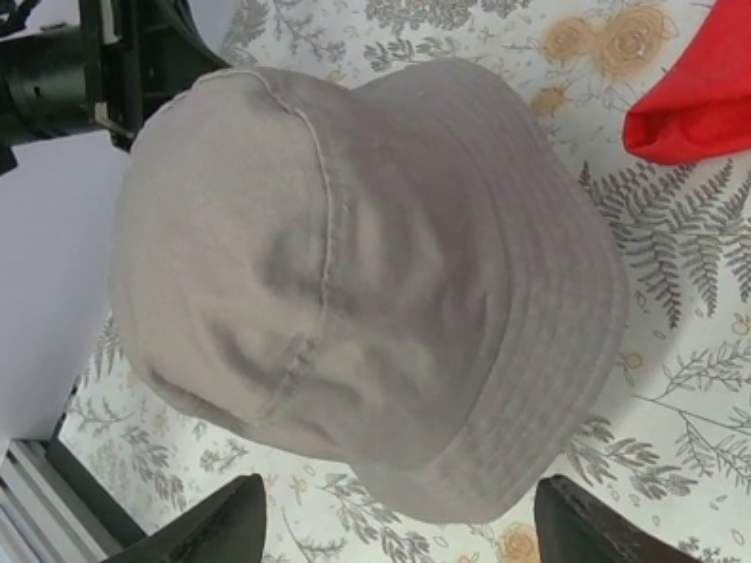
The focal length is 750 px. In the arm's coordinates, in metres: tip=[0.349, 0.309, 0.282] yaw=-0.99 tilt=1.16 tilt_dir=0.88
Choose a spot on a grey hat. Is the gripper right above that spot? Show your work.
Grey hat: pixel (369, 278)
Going straight down, the gripper lands at: (717, 516)
Error right in the image ≈ -0.066 m
Error up in the image ≈ 0.079 m
Image right, in the arm's axes = (cos(yaw), sin(yaw)) = (cos(-0.99), sin(-0.99)) = (0.549, -0.836)
Image up, in the arm's axes = (-sin(yaw), cos(yaw)) = (0.836, 0.549)
Move = error right × image right + error up × image up = -0.066 × (0.549, -0.836) + 0.079 × (0.836, 0.549) = (0.030, 0.099) m
Goal = tip + move = (0.349, 0.309) + (0.030, 0.099) = (0.379, 0.408) m
Distance to move = √(0.030² + 0.099²) = 0.103 m
Lined up (within 0.02 m)? 0.103 ≥ 0.02, so no
